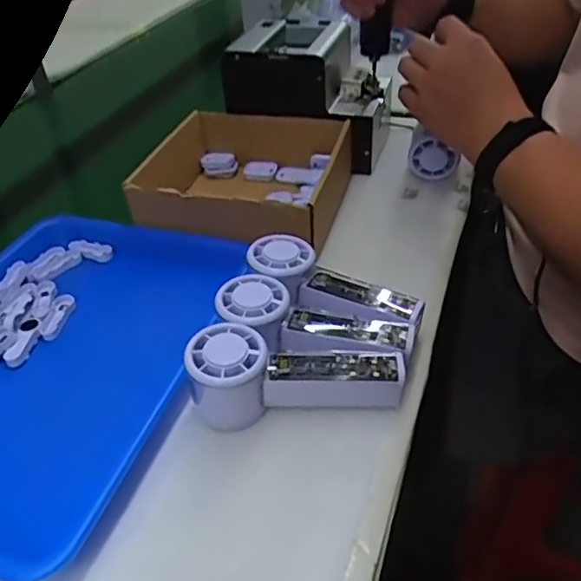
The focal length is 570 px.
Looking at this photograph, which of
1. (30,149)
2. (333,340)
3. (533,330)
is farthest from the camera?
(30,149)

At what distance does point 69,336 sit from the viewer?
503 millimetres

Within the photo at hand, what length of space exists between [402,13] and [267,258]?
1.523 ft

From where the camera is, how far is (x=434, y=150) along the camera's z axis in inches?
25.97

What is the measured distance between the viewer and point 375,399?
40.8cm

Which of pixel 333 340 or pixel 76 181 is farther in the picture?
pixel 76 181

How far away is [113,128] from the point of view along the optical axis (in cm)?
108.0

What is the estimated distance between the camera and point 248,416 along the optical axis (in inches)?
16.48

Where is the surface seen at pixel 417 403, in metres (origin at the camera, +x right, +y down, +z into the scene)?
(0.095, 0.085, 0.426)

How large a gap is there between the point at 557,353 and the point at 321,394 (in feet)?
1.068

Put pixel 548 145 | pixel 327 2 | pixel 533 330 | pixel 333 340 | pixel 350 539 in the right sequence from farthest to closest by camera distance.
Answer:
pixel 327 2 → pixel 533 330 → pixel 548 145 → pixel 333 340 → pixel 350 539

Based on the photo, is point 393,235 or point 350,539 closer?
point 350,539

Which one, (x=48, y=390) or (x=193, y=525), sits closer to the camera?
(x=193, y=525)

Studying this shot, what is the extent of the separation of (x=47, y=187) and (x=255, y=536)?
993mm

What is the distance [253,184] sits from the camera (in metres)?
0.711

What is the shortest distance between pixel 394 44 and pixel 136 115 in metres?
0.500

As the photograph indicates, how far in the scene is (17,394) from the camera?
460 millimetres

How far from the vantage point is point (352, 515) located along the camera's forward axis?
1.186 feet

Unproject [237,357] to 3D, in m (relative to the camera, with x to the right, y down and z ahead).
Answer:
(-0.037, 0.047, 0.396)

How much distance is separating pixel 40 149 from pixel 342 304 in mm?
893

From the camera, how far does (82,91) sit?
111.6 cm

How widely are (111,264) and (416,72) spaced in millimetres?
366

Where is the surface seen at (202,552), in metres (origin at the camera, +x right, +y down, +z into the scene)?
(-0.054, 0.162, 0.353)
